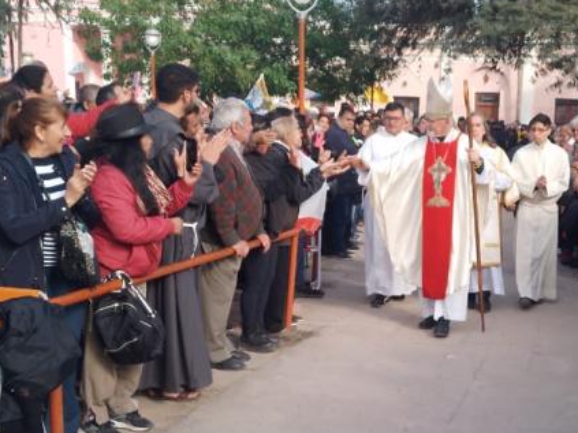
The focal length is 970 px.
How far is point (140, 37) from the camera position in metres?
24.5

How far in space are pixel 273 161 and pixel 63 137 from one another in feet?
9.34

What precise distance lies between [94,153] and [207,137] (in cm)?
129

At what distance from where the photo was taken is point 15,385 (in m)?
4.12

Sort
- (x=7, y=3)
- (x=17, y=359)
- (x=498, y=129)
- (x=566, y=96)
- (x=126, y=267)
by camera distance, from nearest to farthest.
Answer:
(x=17, y=359) < (x=126, y=267) < (x=498, y=129) < (x=7, y=3) < (x=566, y=96)

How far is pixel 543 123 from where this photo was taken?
31.1 ft

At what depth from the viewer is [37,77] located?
6.82m

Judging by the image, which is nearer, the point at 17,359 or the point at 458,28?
the point at 17,359

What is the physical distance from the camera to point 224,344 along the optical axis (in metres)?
6.77

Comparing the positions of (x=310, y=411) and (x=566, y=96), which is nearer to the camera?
(x=310, y=411)

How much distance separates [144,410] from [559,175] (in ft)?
17.1

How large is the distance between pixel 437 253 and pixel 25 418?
453cm

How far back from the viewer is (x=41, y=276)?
15.6ft

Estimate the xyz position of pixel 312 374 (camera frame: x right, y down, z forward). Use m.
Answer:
(0.16, 1.08, 6.61)

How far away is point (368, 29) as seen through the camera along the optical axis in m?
23.2

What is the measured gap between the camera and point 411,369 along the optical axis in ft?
22.4

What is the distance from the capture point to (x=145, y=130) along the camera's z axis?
17.8 feet

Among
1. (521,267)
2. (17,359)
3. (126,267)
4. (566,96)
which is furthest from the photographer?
(566,96)

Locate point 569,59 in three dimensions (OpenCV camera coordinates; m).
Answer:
(5.67, -3.20, 19.31)

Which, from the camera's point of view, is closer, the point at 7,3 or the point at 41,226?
the point at 41,226

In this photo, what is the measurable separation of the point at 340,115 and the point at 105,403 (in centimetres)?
951

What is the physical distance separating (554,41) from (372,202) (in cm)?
1141

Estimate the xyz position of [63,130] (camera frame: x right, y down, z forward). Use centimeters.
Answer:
(-106, -40, 477)
